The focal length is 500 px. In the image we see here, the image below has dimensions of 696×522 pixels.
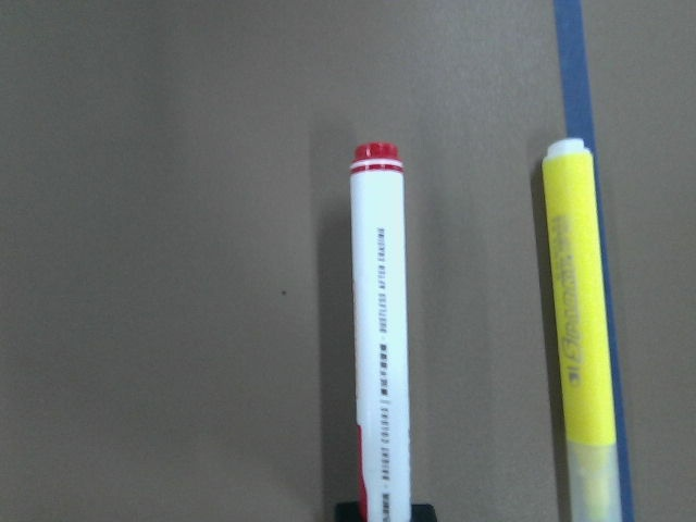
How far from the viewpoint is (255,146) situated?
7.51 inches

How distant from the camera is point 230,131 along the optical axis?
191mm

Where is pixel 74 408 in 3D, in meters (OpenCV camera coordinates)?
(-0.099, 0.053, 0.182)

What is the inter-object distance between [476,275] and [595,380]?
2.13 inches

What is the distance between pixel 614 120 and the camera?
0.195 m

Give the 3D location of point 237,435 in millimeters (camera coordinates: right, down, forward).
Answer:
(-40, 63, 183)

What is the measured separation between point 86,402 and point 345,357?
0.095 m

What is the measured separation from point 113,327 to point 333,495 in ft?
0.330

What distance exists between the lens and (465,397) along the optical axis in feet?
0.613

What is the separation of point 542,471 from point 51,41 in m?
0.244

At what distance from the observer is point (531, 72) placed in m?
0.196

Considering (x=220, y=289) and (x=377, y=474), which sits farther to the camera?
(x=220, y=289)

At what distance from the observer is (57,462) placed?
18.1 cm

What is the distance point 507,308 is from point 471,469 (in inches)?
2.39

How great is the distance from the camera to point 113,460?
0.182m

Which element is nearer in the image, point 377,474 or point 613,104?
point 377,474

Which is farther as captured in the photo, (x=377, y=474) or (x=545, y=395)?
(x=545, y=395)

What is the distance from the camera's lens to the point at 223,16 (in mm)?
193

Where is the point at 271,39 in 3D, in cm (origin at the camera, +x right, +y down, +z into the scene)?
(-2.9, -8.6, 19.3)

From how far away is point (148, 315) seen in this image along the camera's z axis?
185 millimetres

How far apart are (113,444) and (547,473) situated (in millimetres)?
159
